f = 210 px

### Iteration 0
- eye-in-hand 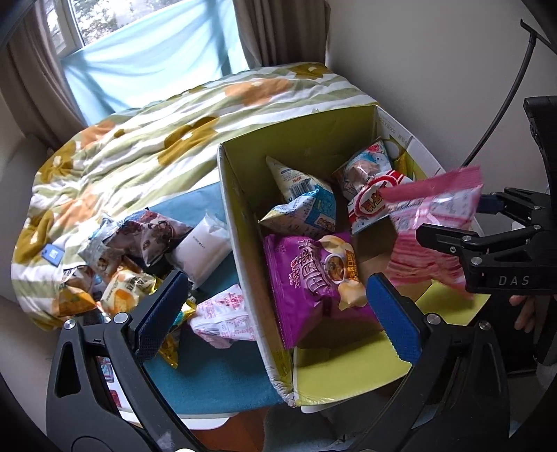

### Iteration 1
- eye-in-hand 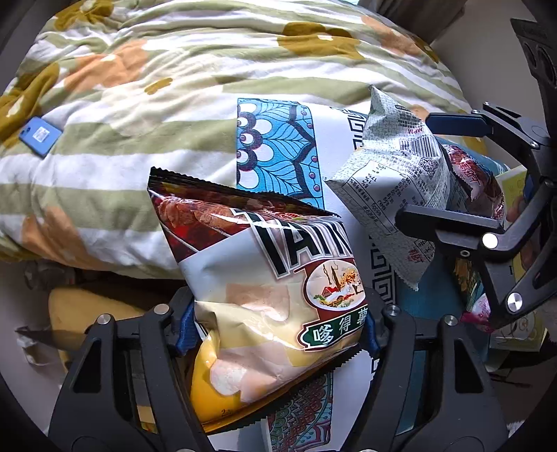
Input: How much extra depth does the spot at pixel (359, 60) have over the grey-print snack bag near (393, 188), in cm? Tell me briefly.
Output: 37.0 cm farther.
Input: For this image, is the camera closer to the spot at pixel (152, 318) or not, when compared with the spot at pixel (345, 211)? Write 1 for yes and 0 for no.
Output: 1
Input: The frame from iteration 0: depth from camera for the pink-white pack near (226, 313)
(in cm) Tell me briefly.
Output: I'd estimate 24.6 cm.
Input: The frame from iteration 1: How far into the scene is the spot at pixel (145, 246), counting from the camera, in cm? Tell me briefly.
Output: Looks like 33.5 cm.
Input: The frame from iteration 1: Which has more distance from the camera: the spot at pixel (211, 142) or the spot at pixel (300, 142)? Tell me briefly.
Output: Looks like the spot at pixel (211, 142).
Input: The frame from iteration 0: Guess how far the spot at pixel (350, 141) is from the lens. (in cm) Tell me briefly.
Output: Roughly 33.5 cm.
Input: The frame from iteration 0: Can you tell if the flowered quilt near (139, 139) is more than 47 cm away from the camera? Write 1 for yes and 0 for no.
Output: 1
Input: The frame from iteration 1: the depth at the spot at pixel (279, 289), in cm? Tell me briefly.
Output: That's 8.3 cm.
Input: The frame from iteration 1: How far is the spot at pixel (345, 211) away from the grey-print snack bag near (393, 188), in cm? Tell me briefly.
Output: My estimate is 7.1 cm.
